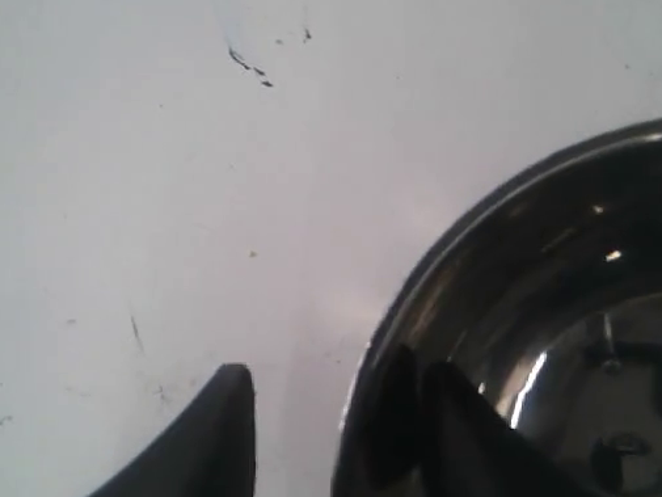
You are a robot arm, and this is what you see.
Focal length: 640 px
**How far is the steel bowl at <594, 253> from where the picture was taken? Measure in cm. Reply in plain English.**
The estimated depth of the steel bowl at <594, 253> from the camera is 12.5cm.

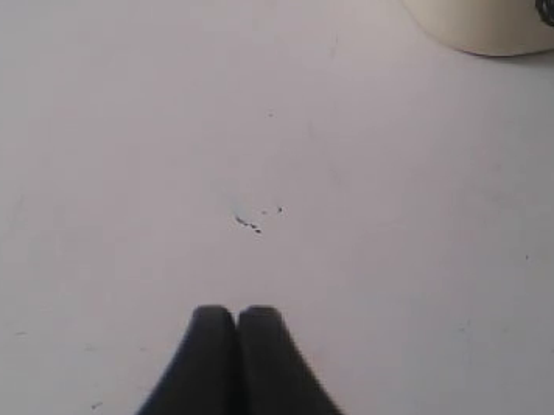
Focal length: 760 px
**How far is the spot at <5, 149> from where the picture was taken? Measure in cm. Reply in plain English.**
The estimated depth of the spot at <5, 149> from the camera is 36.9cm.

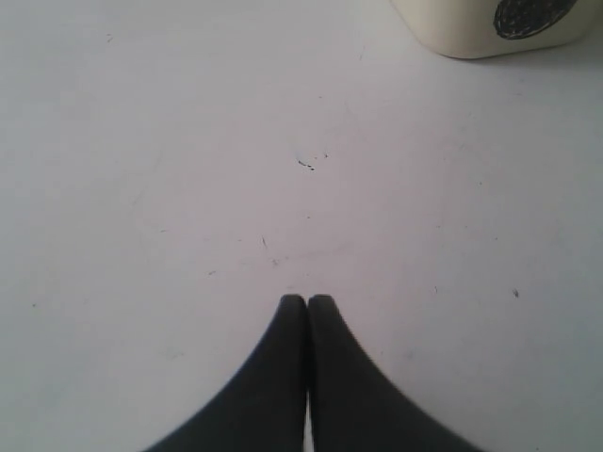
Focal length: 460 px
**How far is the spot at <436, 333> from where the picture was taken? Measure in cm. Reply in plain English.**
The estimated depth of the spot at <436, 333> from the camera is 22.7cm.

